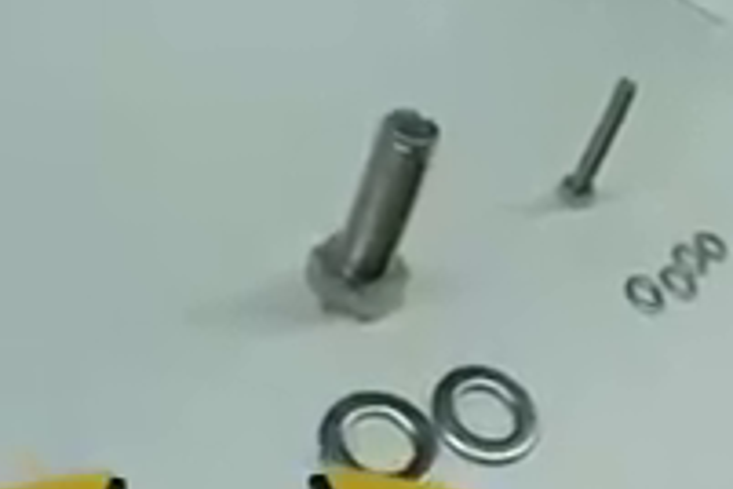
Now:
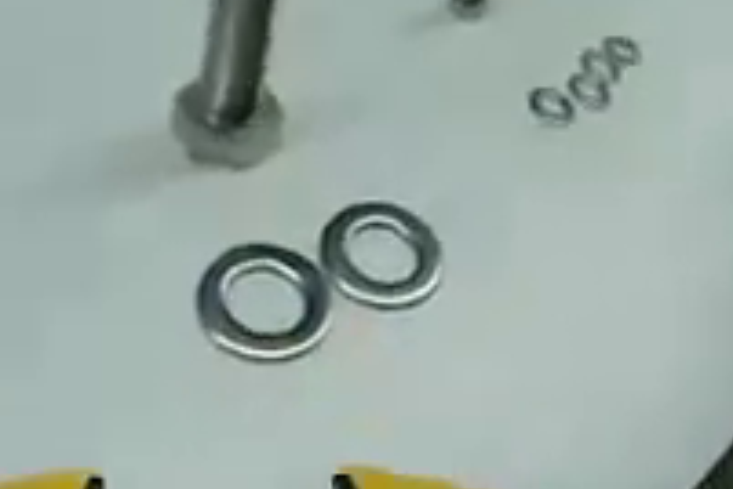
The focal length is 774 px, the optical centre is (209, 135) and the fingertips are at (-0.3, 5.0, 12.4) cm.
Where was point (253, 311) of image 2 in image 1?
[368, 451]
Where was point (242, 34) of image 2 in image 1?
[388, 201]
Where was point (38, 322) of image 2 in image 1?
[168, 435]
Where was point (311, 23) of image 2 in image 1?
[444, 197]
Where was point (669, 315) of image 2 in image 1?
out of view
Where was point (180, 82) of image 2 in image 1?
[320, 236]
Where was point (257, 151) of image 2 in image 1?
[382, 307]
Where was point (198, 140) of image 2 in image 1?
[331, 292]
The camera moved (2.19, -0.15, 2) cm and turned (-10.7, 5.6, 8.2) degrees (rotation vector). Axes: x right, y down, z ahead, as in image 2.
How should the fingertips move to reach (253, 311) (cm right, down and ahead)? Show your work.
Match in image 1: (368, 451)
Lens distortion: too large to triangulate
Depth by eye ≈ 20.0 cm
Right of the camera = (x − centre x) × depth / focal length = (253 − 209) × 20.0 / 774 = 1.1 cm
Down from the camera = (y − centre y) × depth / focal length = (311 − 135) × 20.0 / 774 = 4.5 cm
Offset = (right, down, depth) − fingertips = (1.1, 4.5, 20.0) − (-0.3, 5.0, 12.4) = (1.4, -0.5, 7.6) cm
Between the fingers? no
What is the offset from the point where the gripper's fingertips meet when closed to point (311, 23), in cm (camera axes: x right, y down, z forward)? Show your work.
Match in image 1: (444, 197)
Lens distortion: too large to triangulate
Depth by eye ≈ 29.2 cm
Right of the camera = (x − centre x) × depth / focal length = (311 − 209) × 29.2 / 774 = 3.8 cm
Down from the camera = (y − centre y) × depth / focal length = (23 − 135) × 29.2 / 774 = -4.2 cm
Offset = (right, down, depth) − fingertips = (3.8, -4.2, 29.2) − (-0.3, 5.0, 12.4) = (4.1, -9.2, 16.8) cm
Between the fingers? no
